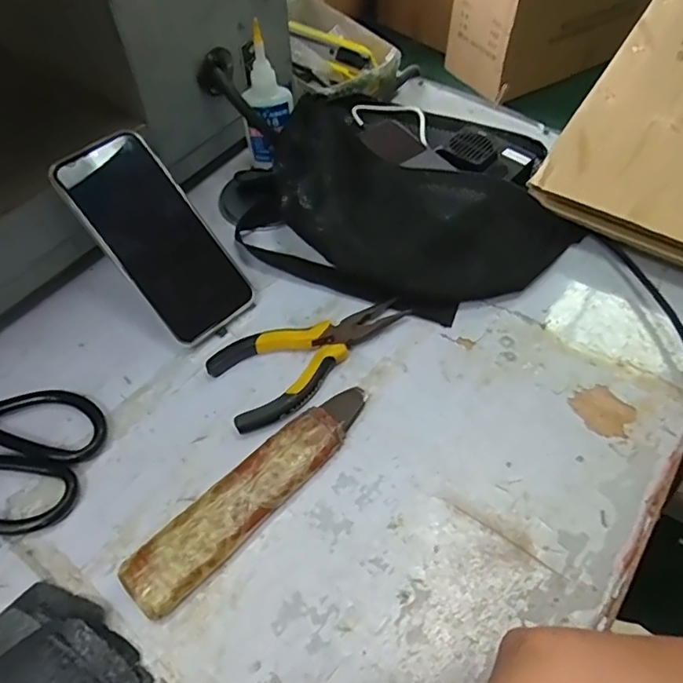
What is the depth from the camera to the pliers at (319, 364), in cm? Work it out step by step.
Edges: (206, 368), (409, 311)
Actual size parallel to the image plane ≈ 15.9 cm
Size in the image = √((409 - 206)² + (368 - 311)²) = 211 px
Focal length ≈ 550 px
Distance from the camera = focal length × actual size / size in the image = 550 × 15.9 / 211 = 41.4 cm
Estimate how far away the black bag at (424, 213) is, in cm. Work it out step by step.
Edges: (279, 134), (560, 256)
Actual size parallel to the image plane ≈ 25.3 cm
Size in the image = √((560 - 279)² + (256 - 134)²) = 306 px
Distance from the camera = focal length × actual size / size in the image = 550 × 25.3 / 306 = 45.5 cm
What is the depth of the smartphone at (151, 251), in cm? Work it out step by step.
Edges: (86, 147), (224, 325)
Actual size parallel to the image plane ≈ 17.4 cm
Size in the image = √((224 - 86)² + (325 - 147)²) = 225 px
Distance from the camera = focal length × actual size / size in the image = 550 × 17.4 / 225 = 42.5 cm
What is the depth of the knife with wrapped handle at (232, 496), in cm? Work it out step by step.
Edges: (133, 599), (363, 390)
Actual size parallel to the image plane ≈ 20.2 cm
Size in the image = √((363 - 133)² + (599 - 390)²) = 311 px
Distance from the camera = focal length × actual size / size in the image = 550 × 20.2 / 311 = 35.7 cm
